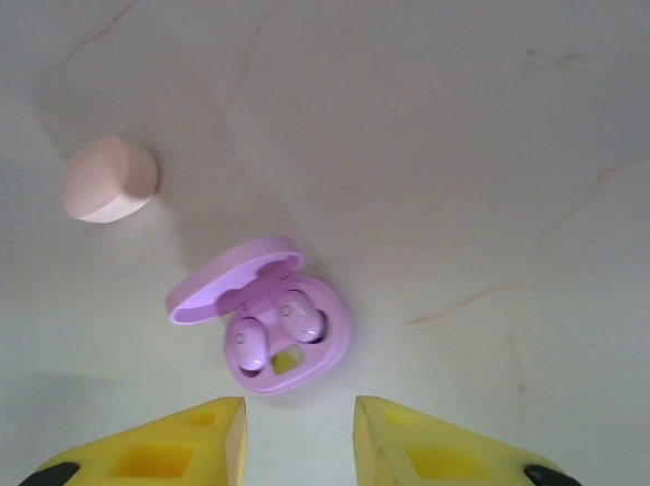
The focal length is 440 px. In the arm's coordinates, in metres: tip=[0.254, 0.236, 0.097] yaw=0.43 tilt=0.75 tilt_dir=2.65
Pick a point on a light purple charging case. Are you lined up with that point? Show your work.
Light purple charging case: pixel (280, 320)
Spot straight below the gripper: (407, 372)
Gap right in the picture ≈ -0.043 m
Gap up in the picture ≈ 0.020 m
Picture right, in the arm's axes = (cos(yaw), sin(yaw)) = (cos(0.43), sin(0.43)) = (0.909, 0.417)
Picture up, in the arm's axes = (-sin(yaw), cos(yaw)) = (-0.417, 0.909)
Move = gap right × picture right + gap up × picture up = -0.043 × (0.909, 0.417) + 0.020 × (-0.417, 0.909) = (-0.047, 0.000) m
Target = tip + move = (0.254, 0.236) + (-0.047, 0.000) = (0.207, 0.236) m
Distance to move = √((-0.047)² + 0.000²) = 0.047 m
Lined up (within 0.02 m)? 0.047 ≥ 0.02, so no
